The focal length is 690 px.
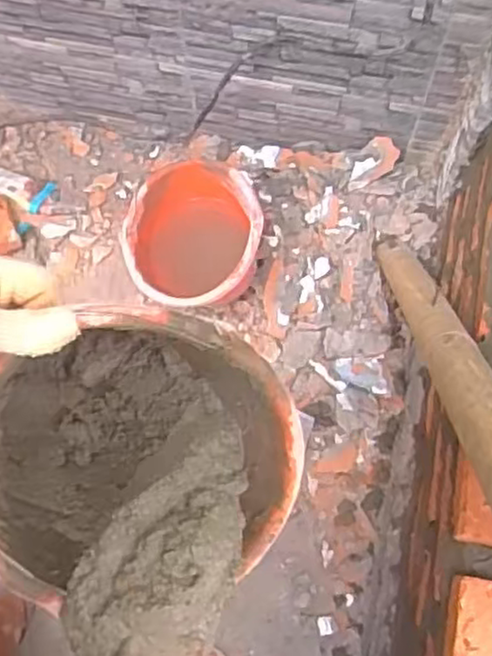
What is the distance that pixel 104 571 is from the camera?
0.418m

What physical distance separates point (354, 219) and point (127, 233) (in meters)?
0.408

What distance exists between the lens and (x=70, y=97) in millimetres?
1352

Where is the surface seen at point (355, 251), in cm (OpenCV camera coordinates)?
(19.9, -13.9, 124.5)

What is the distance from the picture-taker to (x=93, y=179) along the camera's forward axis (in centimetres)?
133.8

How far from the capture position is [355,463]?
114.0cm

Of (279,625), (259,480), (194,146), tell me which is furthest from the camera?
(194,146)

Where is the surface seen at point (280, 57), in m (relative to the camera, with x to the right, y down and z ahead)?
(0.056, -0.433, 1.101)

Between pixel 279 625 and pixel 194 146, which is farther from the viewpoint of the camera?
pixel 194 146

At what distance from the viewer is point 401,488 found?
1066 millimetres

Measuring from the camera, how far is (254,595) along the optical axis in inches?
43.21

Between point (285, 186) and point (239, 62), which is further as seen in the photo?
point (285, 186)

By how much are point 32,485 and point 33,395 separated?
0.248ft

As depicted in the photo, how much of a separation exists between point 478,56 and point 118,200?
2.261 ft

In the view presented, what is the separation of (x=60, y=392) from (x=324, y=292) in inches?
28.58

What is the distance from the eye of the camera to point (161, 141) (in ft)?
4.464

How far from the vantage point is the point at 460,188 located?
112.7cm

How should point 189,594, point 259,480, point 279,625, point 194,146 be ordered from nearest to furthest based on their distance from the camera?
1. point 189,594
2. point 259,480
3. point 279,625
4. point 194,146

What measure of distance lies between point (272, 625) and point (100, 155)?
91.6 cm

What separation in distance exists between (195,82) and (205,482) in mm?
949

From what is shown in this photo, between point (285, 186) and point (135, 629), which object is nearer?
point (135, 629)

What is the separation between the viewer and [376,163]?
1.248 metres

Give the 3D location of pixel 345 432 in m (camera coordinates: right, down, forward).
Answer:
(0.168, 0.176, 1.158)
